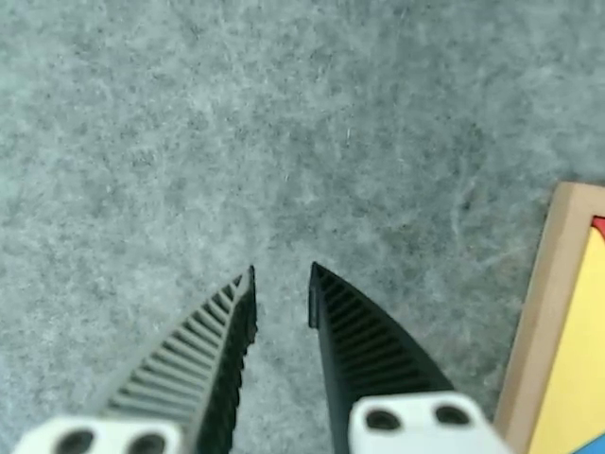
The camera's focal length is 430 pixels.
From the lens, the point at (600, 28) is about 131 millimeters away.
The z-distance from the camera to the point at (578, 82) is 134 millimeters.
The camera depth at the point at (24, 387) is 144 millimeters.
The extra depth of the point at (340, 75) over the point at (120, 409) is 54 millimeters.
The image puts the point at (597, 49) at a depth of 132 millimeters.
